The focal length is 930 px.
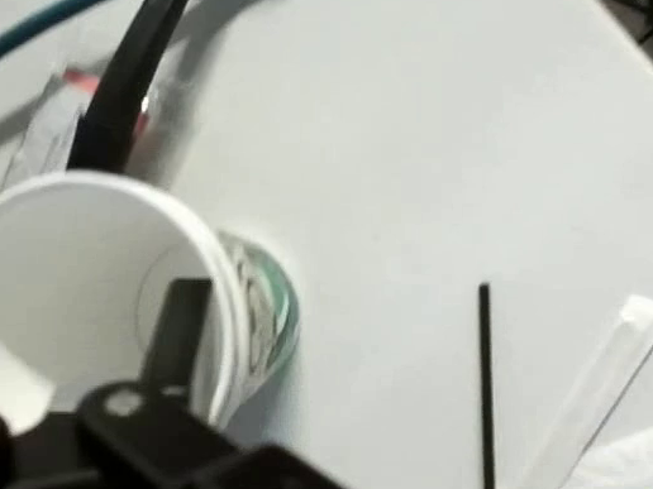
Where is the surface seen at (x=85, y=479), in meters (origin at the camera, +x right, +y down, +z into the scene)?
(-0.029, 0.028, 0.111)

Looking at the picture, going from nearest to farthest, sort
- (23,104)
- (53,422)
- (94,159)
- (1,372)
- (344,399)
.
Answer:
(53,422), (1,372), (94,159), (344,399), (23,104)

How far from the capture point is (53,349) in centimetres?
29.7

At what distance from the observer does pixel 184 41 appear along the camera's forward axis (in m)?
0.37

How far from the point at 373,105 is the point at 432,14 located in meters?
0.04

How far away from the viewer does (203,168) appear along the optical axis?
0.37 m

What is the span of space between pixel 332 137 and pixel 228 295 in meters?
0.13

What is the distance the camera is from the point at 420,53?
1.138ft

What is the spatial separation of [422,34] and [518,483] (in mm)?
167

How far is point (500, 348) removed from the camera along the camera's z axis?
0.34 m

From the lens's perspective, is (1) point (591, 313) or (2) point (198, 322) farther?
(1) point (591, 313)

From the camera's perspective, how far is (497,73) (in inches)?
13.42

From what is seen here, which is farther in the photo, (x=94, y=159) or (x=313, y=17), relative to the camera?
(x=313, y=17)

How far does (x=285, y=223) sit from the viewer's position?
1.174 feet

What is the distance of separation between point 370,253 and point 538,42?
0.10 metres

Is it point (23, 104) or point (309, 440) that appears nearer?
point (309, 440)

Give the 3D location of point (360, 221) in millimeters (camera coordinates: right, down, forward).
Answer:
(12, -9, 352)

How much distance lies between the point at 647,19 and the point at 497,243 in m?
0.90

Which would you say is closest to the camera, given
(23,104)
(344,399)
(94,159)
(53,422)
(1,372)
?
(53,422)

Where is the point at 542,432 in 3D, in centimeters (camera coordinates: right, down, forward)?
(7.6, 6.7, 33.5)

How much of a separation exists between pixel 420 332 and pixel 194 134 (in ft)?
0.39

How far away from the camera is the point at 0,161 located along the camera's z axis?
0.39 meters

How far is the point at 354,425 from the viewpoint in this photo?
0.35 metres
